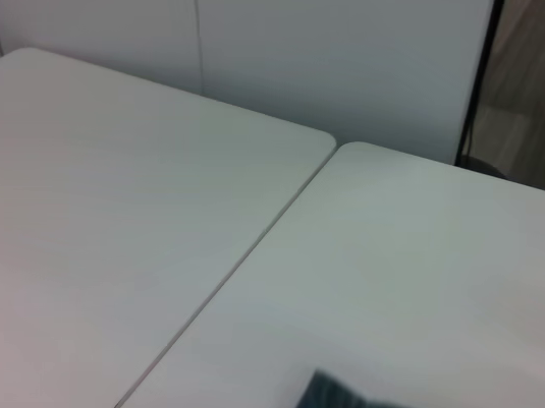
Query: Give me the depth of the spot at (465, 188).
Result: The spot at (465, 188) lies at roughly 0.753 meters from the camera.
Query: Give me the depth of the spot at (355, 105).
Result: The spot at (355, 105) lies at roughly 0.852 meters from the camera.
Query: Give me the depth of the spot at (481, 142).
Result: The spot at (481, 142) lies at roughly 1.874 meters from the camera.
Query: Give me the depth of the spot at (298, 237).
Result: The spot at (298, 237) lies at roughly 0.691 meters from the camera.
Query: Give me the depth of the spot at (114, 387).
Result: The spot at (114, 387) lies at roughly 0.542 meters from the camera.
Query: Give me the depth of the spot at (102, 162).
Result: The spot at (102, 162) lies at roughly 0.809 meters from the camera.
